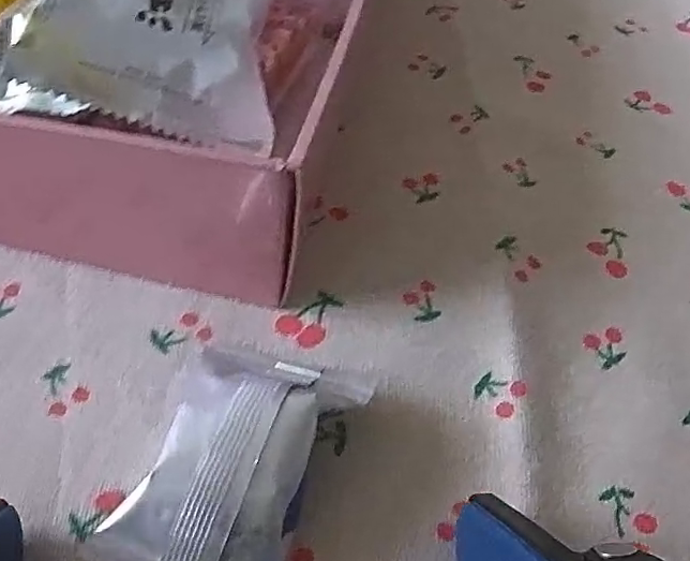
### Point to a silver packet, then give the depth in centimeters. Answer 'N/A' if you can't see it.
229,473, 14.9 cm

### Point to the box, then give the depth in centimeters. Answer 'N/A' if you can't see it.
26,178, 17.5 cm

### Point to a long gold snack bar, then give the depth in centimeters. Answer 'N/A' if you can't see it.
N/A

